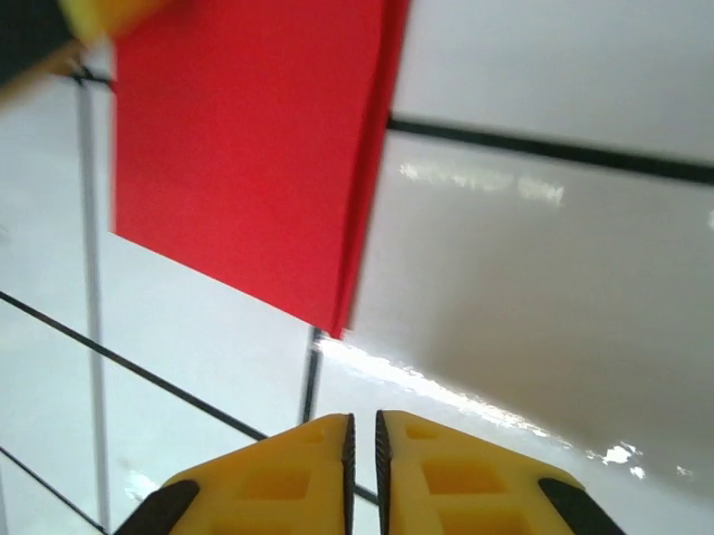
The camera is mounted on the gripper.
Seen from the camera, the point at x=548, y=99 lies at a depth of 8.2 centimetres.
Along the camera's viewing axis, the point at x=272, y=451 is 7.2 centimetres out.
The nearer to the camera, of the point at x=277, y=18 and the point at x=175, y=483, is the point at x=175, y=483.
Of the point at x=665, y=353 and the point at x=257, y=104, nearest the camera position is the point at x=665, y=353.
The point at x=55, y=489 has a depth from the camera of 22.3 centimetres.
